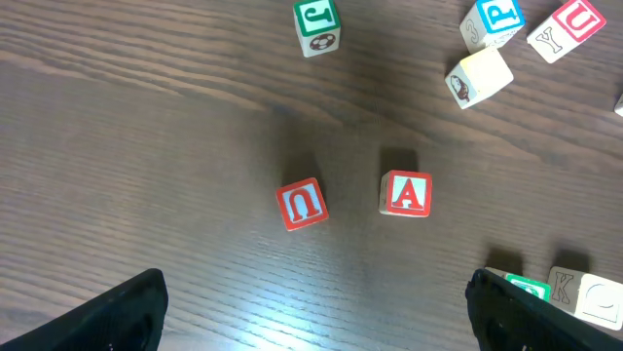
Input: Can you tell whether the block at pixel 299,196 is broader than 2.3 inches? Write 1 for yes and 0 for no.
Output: 0
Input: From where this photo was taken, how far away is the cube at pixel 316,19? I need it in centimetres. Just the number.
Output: 23.6
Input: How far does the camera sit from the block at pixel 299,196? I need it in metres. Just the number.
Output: 0.218
